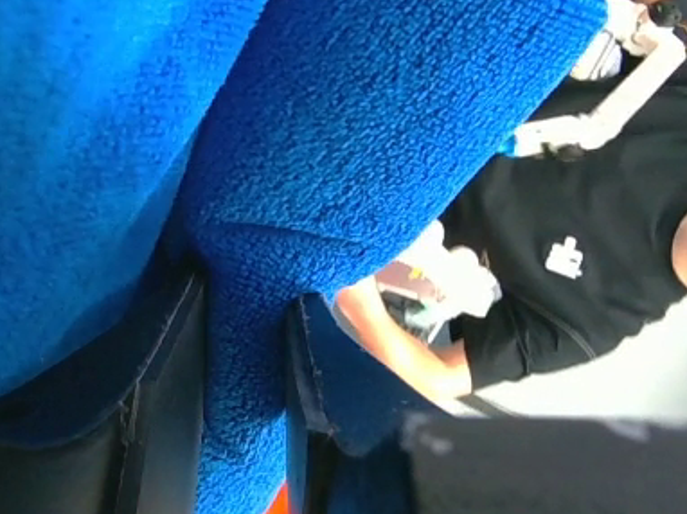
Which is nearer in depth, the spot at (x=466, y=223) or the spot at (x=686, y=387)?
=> spot at (x=466, y=223)
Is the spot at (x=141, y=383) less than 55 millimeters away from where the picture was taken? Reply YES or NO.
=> NO
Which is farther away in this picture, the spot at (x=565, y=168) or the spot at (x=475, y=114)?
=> spot at (x=565, y=168)
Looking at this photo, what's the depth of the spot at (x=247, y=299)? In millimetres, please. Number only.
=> 132
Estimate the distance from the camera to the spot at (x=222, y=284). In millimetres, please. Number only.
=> 133
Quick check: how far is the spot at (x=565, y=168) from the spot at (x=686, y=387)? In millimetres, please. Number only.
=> 1502
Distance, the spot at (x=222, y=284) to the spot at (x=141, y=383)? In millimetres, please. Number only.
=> 49
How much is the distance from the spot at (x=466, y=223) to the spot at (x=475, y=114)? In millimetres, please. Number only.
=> 1120
